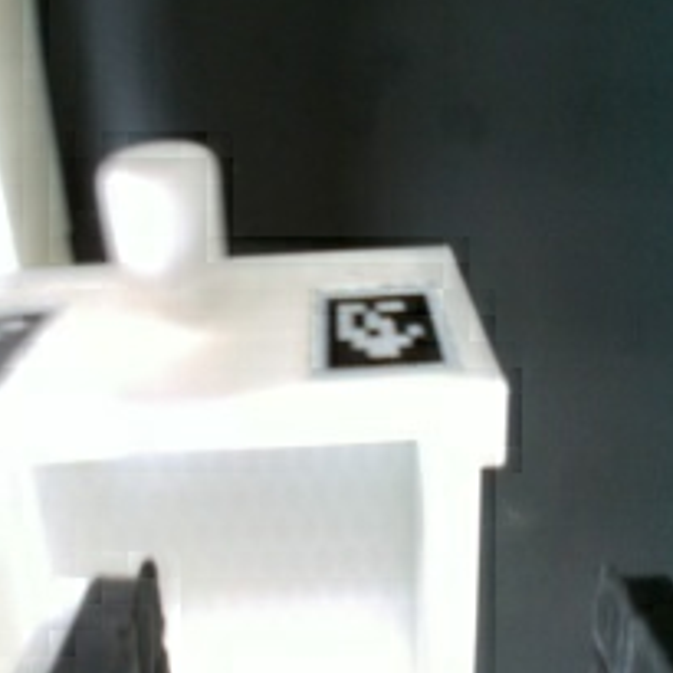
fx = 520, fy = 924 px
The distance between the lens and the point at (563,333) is 17.6 cm.
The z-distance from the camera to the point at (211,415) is 7.9 cm.
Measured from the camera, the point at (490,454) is 8.0 cm away.
